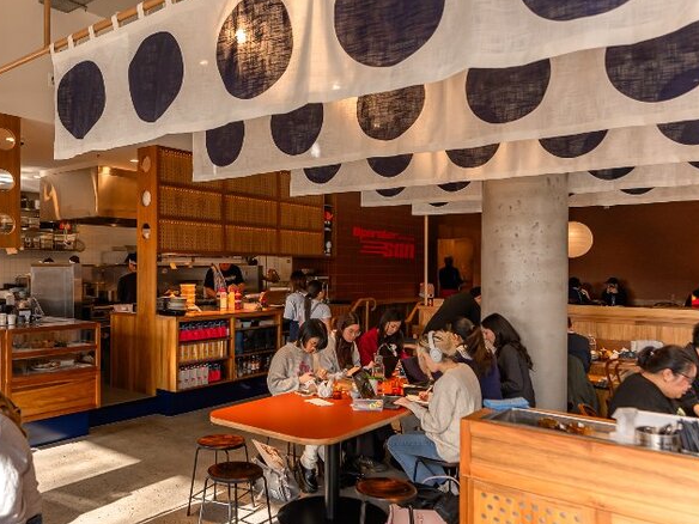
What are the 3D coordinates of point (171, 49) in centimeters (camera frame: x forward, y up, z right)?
(288, 106, -89)

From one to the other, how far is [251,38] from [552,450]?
2216 mm

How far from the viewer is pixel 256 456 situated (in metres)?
5.61

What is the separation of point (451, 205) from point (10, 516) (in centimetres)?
725

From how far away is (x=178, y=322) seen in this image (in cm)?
735

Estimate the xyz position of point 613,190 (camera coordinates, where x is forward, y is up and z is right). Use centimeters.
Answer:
(690, 78, 287)

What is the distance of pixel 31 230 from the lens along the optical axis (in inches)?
397

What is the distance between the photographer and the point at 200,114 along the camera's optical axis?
9.10 ft

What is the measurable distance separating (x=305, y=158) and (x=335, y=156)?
236 mm

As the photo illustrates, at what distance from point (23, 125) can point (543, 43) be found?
667cm

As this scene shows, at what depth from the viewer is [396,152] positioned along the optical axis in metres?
4.09

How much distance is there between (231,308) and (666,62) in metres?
6.51

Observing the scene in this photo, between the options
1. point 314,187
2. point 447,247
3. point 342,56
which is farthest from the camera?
point 447,247

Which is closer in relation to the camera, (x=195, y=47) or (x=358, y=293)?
(x=195, y=47)

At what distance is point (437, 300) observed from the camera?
11262mm

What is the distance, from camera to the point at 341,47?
2.35 m

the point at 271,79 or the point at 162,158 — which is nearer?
the point at 271,79

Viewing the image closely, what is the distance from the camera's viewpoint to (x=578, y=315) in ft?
29.9

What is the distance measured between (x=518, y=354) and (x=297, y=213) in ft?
20.2

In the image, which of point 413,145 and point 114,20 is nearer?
point 114,20

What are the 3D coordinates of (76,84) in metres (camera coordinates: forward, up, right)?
(3.32, 1.05, -1.61)

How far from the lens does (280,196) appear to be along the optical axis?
1001 centimetres

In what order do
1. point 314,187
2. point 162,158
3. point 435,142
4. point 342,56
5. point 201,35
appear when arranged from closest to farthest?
point 342,56
point 201,35
point 435,142
point 314,187
point 162,158
